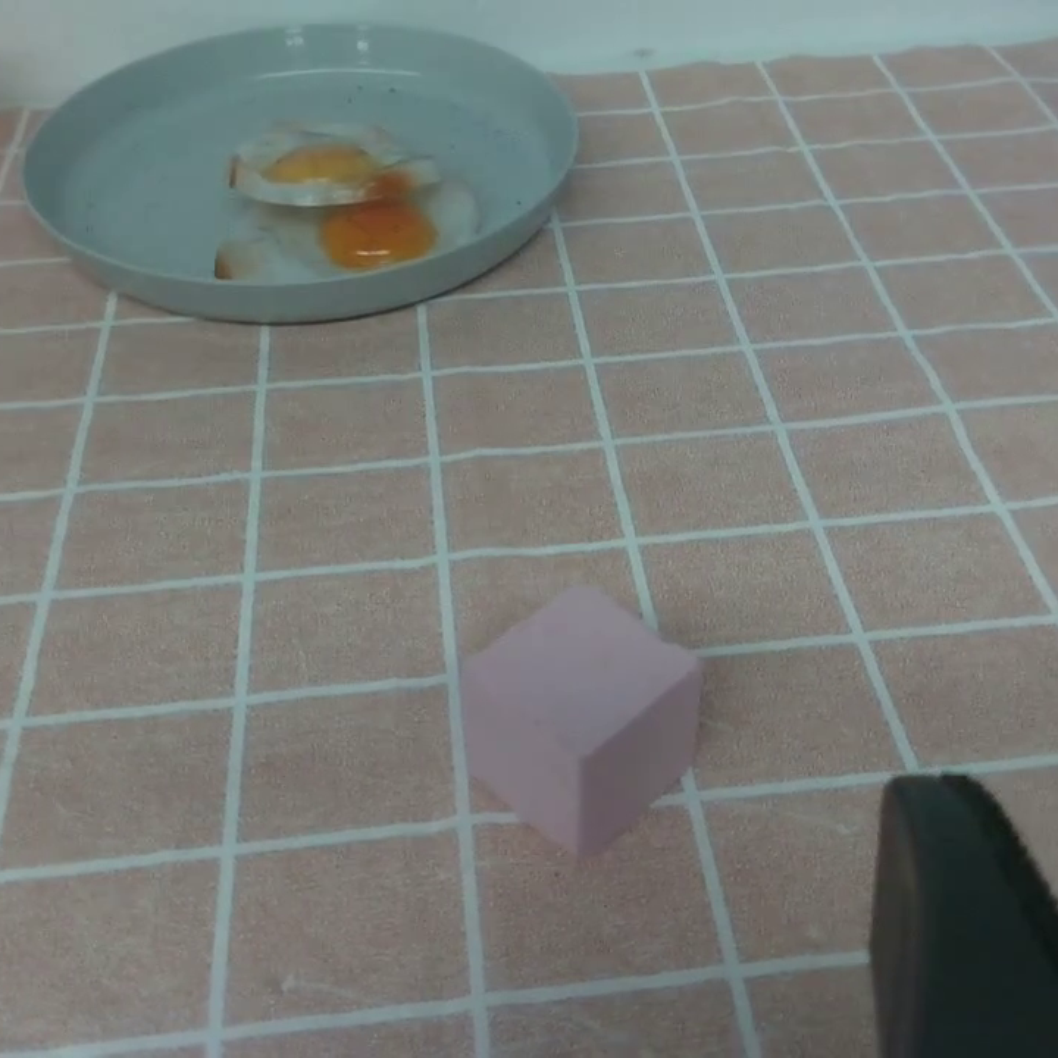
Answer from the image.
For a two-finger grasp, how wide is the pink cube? The pink cube: about 1.9 inches.
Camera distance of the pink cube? Roughly 9.9 inches.
